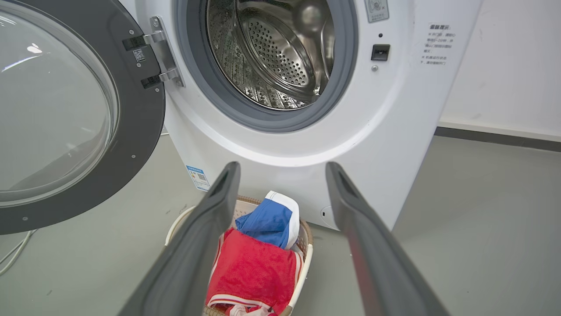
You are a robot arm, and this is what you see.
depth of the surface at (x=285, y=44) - 721 millimeters
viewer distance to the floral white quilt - Not visible
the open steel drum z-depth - 757 millimeters
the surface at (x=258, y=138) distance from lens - 507 millimeters
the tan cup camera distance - Not visible
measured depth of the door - 439 millimeters
